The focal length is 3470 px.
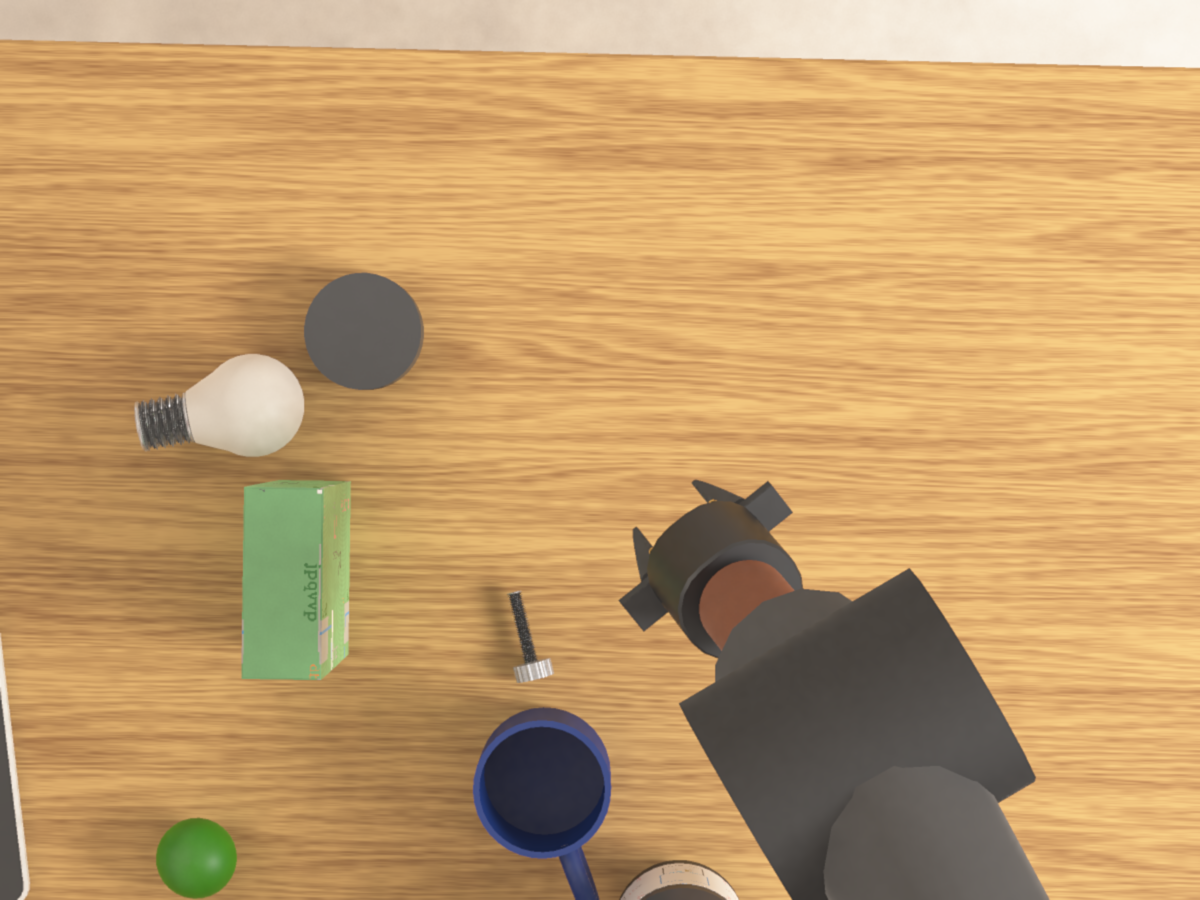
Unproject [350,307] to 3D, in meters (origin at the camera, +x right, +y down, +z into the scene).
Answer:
(-0.123, -0.070, 1.706)

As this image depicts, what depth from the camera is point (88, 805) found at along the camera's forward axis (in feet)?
5.697

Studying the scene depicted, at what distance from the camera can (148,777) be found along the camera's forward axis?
1736 millimetres

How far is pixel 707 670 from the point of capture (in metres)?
1.736

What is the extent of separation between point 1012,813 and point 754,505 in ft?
0.860

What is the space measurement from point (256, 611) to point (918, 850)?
368mm

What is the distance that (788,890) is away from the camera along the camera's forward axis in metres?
1.364

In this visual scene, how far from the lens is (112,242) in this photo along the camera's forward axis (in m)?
1.734

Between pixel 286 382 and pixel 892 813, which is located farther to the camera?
pixel 286 382

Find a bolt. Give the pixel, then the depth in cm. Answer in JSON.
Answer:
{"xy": [524, 633], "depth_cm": 172.3}

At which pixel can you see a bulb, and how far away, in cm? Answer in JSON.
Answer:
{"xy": [228, 409], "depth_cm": 168.6}

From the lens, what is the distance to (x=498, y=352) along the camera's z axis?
1.734m

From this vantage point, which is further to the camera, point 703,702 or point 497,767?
point 497,767

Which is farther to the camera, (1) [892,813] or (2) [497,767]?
(2) [497,767]

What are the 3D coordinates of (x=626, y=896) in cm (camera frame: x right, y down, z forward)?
(1.3, 21.9, 170.1)

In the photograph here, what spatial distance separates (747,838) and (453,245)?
0.331 m

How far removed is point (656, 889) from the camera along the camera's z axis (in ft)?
5.400

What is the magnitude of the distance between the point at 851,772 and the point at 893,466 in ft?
1.320

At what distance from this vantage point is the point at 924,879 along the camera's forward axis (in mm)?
1330
